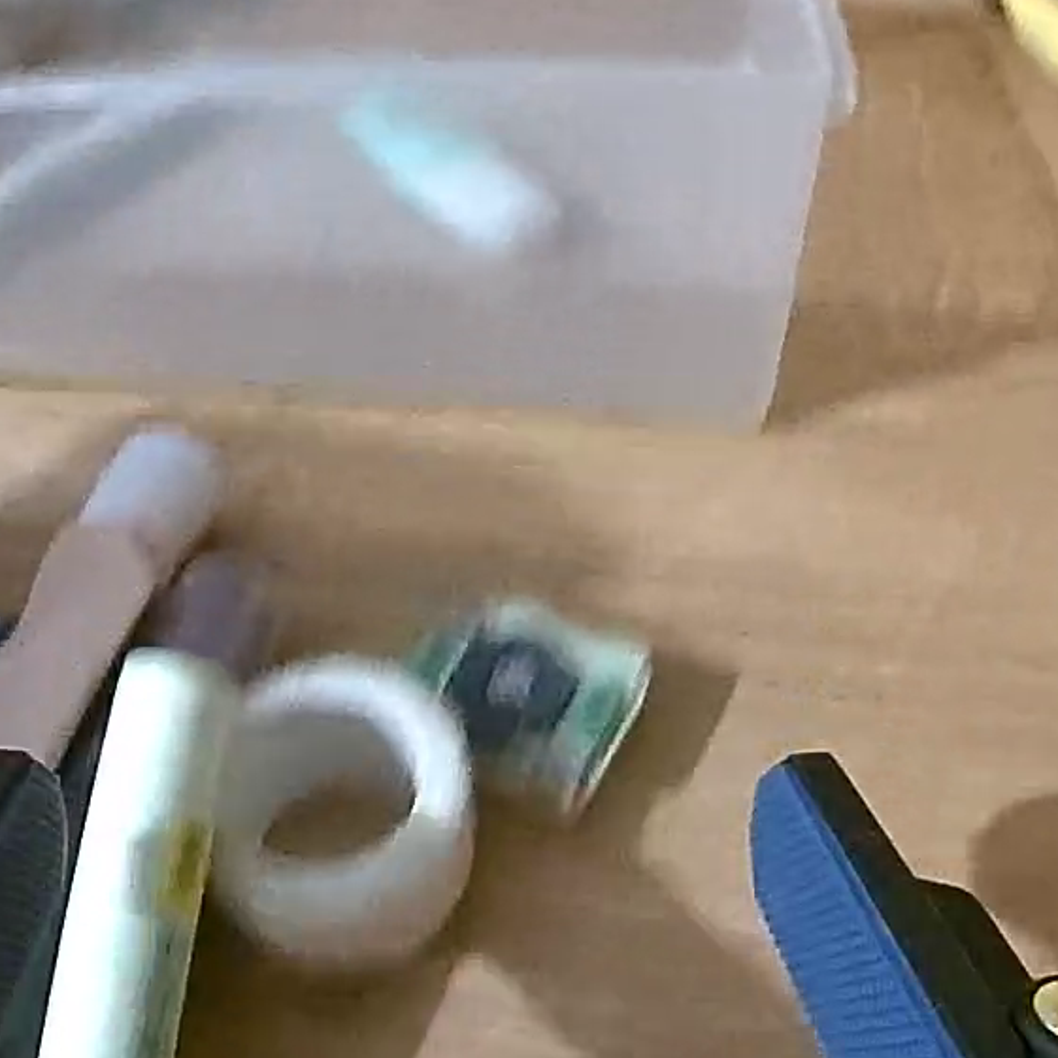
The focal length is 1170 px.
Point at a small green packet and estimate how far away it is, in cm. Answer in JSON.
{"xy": [538, 683], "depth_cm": 16.7}
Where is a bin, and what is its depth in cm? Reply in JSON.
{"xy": [236, 325], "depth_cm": 22.3}
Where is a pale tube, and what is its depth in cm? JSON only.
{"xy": [123, 985], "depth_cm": 12.1}
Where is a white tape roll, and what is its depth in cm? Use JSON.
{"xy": [349, 815], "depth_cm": 16.8}
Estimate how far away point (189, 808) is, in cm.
13.2
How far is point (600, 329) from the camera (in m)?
0.20
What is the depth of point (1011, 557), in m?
0.19
